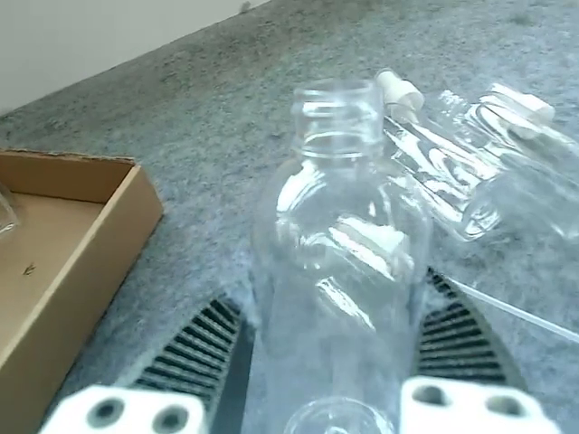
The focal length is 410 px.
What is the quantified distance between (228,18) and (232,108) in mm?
156

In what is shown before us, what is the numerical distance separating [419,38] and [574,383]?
283mm

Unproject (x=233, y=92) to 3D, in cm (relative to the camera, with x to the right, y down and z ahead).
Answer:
(-4.6, -10.4, 34.1)

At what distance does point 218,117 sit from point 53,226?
140mm

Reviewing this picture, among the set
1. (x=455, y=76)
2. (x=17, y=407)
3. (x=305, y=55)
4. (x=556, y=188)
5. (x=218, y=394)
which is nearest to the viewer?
(x=218, y=394)

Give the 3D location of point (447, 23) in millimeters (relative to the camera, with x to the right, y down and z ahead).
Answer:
(137, -168, 354)

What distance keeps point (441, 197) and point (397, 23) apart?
21.0 centimetres

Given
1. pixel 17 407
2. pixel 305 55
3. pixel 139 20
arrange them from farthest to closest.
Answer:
1. pixel 139 20
2. pixel 305 55
3. pixel 17 407

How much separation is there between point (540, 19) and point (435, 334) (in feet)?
1.15

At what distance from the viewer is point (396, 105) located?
0.892 ft

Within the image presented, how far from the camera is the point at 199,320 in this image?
0.10 metres

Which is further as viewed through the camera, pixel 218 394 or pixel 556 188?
pixel 556 188

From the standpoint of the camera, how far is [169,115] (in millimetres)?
336

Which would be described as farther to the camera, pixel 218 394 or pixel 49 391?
pixel 49 391

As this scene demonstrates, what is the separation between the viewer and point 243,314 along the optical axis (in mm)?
111

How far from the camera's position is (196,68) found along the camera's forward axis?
1.235ft

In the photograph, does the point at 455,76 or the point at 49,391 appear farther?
the point at 455,76

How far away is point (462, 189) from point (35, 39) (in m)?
0.38

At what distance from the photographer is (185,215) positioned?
0.26m

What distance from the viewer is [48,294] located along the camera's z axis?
0.607 ft

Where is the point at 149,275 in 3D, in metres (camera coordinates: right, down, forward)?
(-0.080, 0.033, 0.235)

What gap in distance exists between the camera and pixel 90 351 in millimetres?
210

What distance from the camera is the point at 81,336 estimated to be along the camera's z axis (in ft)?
0.68
